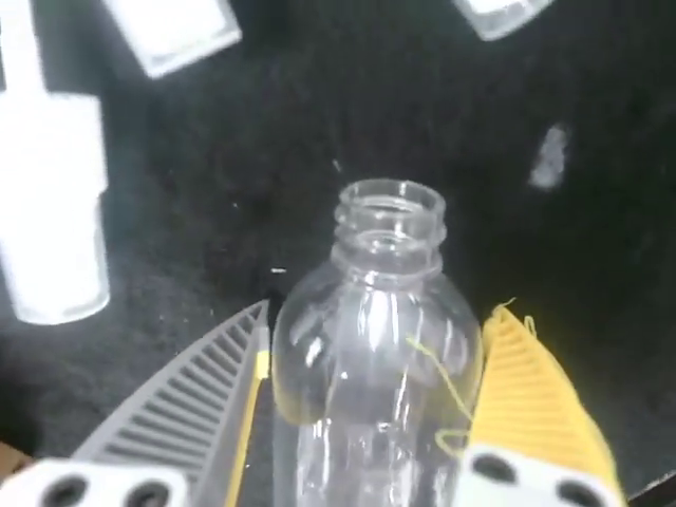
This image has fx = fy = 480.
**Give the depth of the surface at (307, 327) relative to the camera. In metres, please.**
I'd say 0.103 metres.

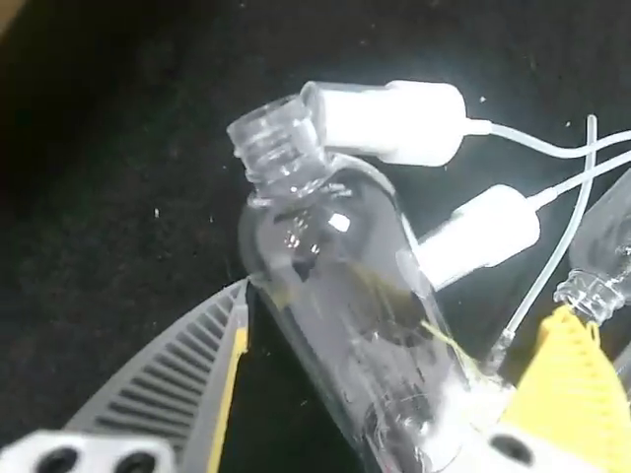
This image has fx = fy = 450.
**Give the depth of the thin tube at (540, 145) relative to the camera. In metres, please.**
I'd say 0.181 metres.

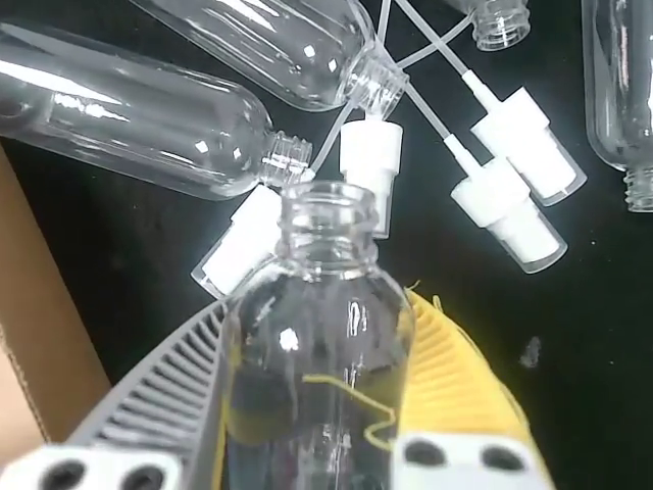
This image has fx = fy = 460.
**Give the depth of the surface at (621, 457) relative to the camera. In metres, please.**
I'd say 0.173 metres.

